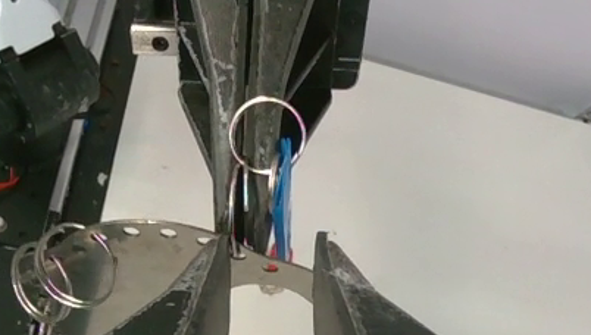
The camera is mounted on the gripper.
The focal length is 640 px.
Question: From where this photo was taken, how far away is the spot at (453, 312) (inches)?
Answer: 26.0

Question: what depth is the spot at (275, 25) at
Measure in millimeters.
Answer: 161

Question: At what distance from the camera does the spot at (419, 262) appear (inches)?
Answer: 26.8

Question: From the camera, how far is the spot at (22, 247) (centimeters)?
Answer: 51.3

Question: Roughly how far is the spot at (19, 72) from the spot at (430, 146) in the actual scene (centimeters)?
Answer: 49.1

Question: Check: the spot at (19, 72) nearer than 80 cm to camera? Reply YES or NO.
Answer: YES

